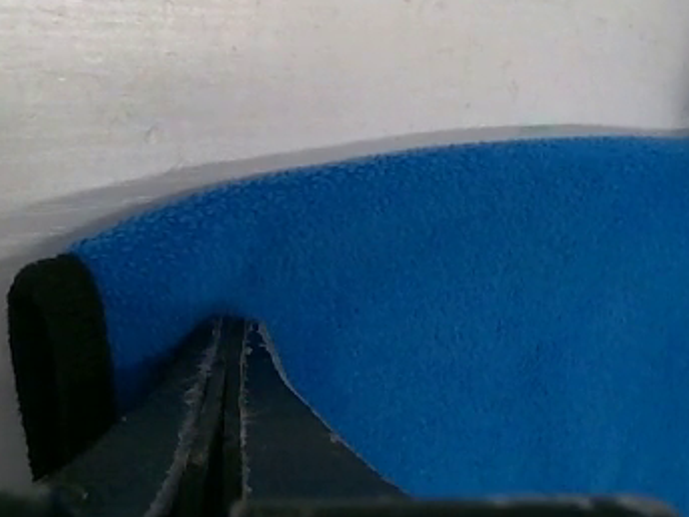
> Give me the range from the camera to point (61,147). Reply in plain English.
In this image, the depth of point (61,147) is roughly 5.0in.
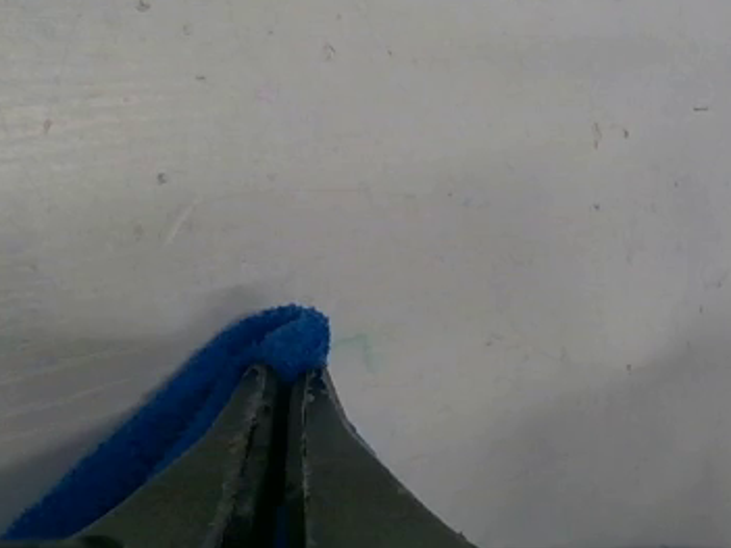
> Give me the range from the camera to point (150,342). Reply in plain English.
In this image, the depth of point (150,342) is roughly 5.5in.
